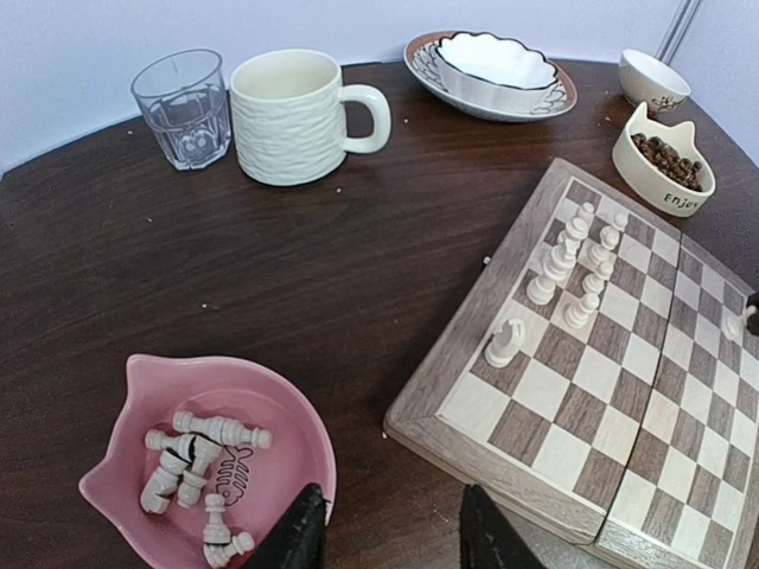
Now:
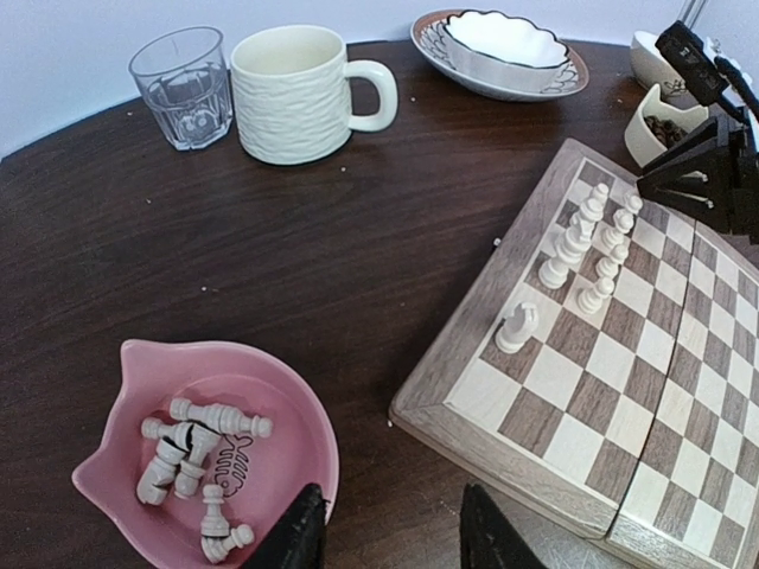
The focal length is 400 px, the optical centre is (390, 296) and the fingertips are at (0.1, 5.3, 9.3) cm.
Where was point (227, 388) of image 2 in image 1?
[227, 401]
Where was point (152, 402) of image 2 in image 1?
[155, 415]
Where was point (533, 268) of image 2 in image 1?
[521, 285]
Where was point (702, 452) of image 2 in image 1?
[689, 459]
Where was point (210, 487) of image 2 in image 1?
[212, 496]
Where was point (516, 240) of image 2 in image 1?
[505, 258]
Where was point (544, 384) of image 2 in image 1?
[532, 396]
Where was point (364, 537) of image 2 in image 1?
[360, 544]
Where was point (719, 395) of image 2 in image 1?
[705, 404]
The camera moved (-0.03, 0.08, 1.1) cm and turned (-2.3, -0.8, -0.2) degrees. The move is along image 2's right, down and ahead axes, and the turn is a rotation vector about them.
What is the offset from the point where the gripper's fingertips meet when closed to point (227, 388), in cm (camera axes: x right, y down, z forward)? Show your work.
In image 1: (227, 401)
Lens distortion: too large to triangulate
Depth ≈ 21.2 cm
Right of the camera ≈ -9.4 cm
Down from the camera ≈ 5.3 cm
From the fingertips = (right, down, depth) - fingertips = (-9.4, 5.3, 21.2) - (0.1, 5.3, 9.3) = (-9.5, 0.0, 11.9) cm
Would closing now pinch that exact spot? no
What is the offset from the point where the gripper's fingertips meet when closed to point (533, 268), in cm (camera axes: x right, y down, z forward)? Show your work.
In image 1: (521, 285)
Lens distortion: small
Without the rotation = (521, 285) rotated by (2.3, 0.8, 0.2) degrees = (528, 269)
Parallax in x = 528 - 533 = -5 px, too small to triangulate
Depth ≈ 24.8 cm
Right of the camera ≈ 9.3 cm
Down from the camera ≈ -1.8 cm
From the fingertips = (right, down, depth) - fingertips = (9.3, -1.8, 24.8) - (0.1, 5.3, 9.3) = (9.2, -7.1, 15.5) cm
Would closing now pinch that exact spot? no
